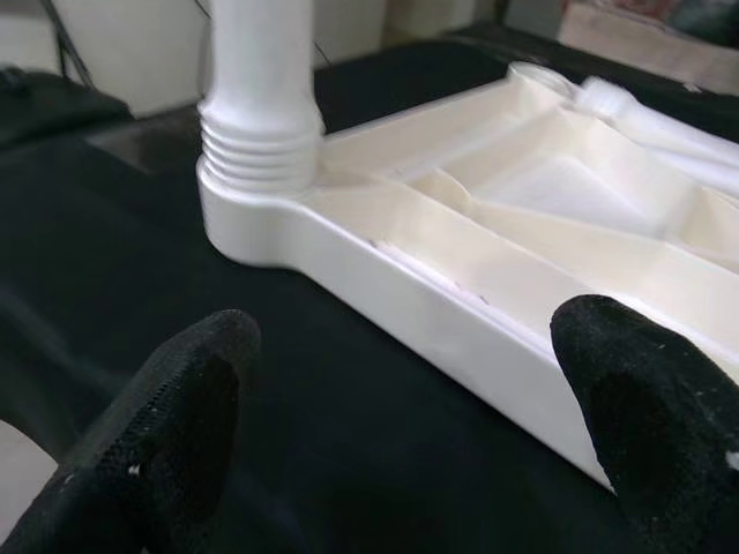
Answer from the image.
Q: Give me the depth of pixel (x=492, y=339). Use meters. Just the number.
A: 0.155
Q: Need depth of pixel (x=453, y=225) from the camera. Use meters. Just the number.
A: 0.196
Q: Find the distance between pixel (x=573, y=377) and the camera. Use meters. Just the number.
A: 0.090
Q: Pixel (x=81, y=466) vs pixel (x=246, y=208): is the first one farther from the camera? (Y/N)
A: N
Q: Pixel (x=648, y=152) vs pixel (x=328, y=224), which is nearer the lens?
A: pixel (x=328, y=224)
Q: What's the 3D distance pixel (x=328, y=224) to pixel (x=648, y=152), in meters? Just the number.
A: 0.236
